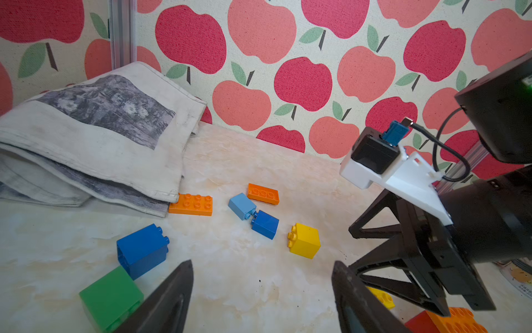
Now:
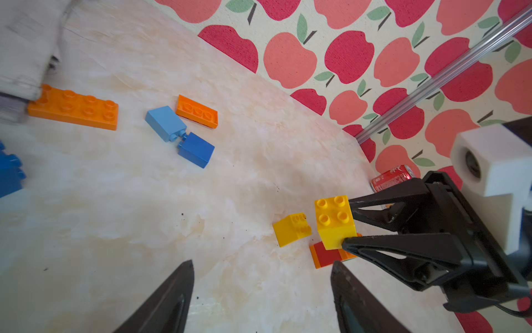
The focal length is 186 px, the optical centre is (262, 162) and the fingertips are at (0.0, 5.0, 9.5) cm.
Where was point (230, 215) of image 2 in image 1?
[301, 283]
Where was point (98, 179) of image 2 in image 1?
[203, 251]
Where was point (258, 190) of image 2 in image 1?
[325, 258]
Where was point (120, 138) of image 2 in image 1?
[214, 220]
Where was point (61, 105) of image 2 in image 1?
[184, 203]
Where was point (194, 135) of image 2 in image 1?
[262, 212]
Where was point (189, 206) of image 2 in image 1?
[264, 273]
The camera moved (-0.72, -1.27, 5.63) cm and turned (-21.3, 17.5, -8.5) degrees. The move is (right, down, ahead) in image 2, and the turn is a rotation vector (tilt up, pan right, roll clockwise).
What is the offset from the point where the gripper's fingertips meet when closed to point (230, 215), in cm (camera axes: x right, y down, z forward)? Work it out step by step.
Same point in image 1: (301, 283)
Lens distortion: small, but non-square pixels can throw off triangulation
Depth ≈ 24.6 cm
Right of the camera ≈ -4.2 cm
Down from the camera ≈ 6.5 cm
From the fingertips = (right, down, depth) − fingertips = (-4.2, 6.5, 24.6) − (0.0, 5.0, 9.5) = (-4.2, 1.5, 15.1) cm
Would closing now pinch that exact spot? no
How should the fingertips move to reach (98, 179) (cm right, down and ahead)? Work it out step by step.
Same point in image 1: (203, 251)
Lens distortion: small
Without the rotation = (203, 251) rotated by (21.3, -17.5, 8.5) degrees = (132, 169)
Disparity in x = 132 − 98 = 34 px
Pixels from centre = 132 − 262 = -130 px
Depth = (focal length × move right − pixels from centre × move ahead) ÷ disparity = (186 × (-0.72) − (-130) × 5.63) ÷ 34 = (-133.92 − (-731.9)) ÷ 34 = 597.98 ÷ 34 = 17.6 cm
Right of the camera ≈ -15.5 cm
Down from the camera ≈ 1.4 cm
From the fingertips = (right, down, depth) − fingertips = (-15.5, 1.4, 17.6) − (0.0, 5.0, 9.5) = (-15.5, -3.6, 8.1) cm
Would closing now pinch that exact spot? no
